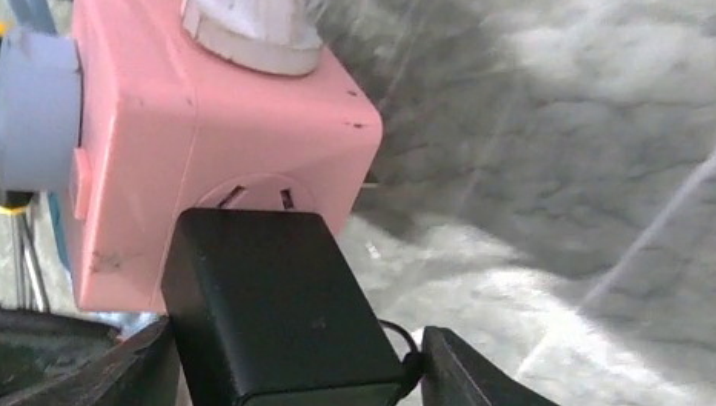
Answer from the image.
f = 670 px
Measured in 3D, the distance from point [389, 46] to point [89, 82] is 8 cm.
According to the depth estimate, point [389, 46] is 18 cm from the camera.
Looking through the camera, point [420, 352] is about 14 cm away.
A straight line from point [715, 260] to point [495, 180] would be 5 cm long.
